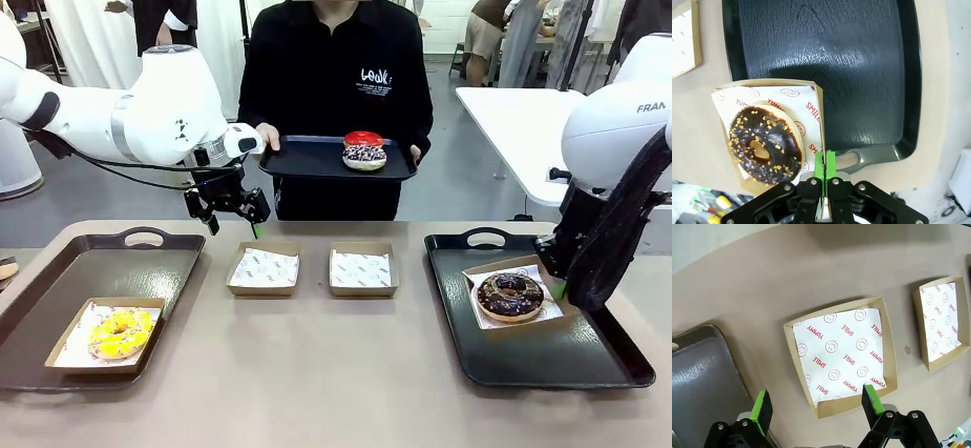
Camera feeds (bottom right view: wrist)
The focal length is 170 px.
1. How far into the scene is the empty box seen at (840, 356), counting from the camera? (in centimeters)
24.3cm
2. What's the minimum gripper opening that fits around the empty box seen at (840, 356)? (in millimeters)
136mm
